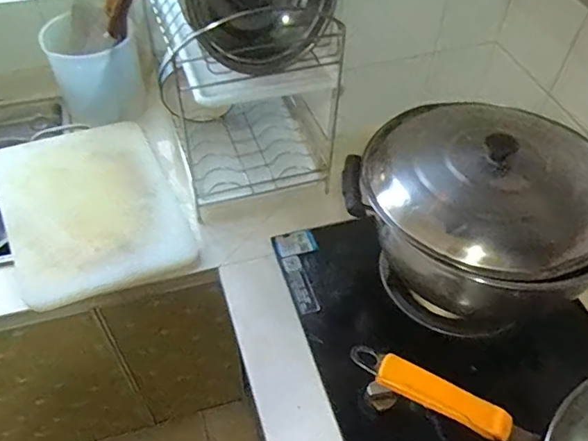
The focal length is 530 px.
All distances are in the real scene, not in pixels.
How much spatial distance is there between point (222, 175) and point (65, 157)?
293mm

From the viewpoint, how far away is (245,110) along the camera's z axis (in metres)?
1.038

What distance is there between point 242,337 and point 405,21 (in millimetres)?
547

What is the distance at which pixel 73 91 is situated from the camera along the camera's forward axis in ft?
3.450

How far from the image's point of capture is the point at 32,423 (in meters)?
1.136

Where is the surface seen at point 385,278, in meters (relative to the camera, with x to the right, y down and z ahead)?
(0.139, 0.088, 0.811)

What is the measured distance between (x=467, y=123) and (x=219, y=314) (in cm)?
57.3

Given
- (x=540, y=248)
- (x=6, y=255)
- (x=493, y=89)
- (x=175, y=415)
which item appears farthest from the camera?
(x=175, y=415)

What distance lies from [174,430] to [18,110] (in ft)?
2.830

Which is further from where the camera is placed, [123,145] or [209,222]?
[123,145]

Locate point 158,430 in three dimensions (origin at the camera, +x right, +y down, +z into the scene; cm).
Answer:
(-35.4, 55.1, 136.5)

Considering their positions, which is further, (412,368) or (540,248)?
(540,248)

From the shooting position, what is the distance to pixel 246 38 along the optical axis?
728mm

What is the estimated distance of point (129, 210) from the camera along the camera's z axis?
2.945 feet

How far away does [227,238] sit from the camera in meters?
0.888

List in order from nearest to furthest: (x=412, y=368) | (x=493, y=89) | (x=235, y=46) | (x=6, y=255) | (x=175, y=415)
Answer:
(x=412, y=368)
(x=235, y=46)
(x=6, y=255)
(x=493, y=89)
(x=175, y=415)

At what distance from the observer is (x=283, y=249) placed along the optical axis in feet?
2.821

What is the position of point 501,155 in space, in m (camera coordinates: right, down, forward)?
(0.255, -0.079, 0.670)

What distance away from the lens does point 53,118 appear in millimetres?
1148

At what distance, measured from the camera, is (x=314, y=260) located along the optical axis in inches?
33.32

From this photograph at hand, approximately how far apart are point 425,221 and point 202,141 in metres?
0.477

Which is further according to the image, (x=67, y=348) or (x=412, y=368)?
(x=67, y=348)

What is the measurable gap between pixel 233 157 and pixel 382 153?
1.068ft
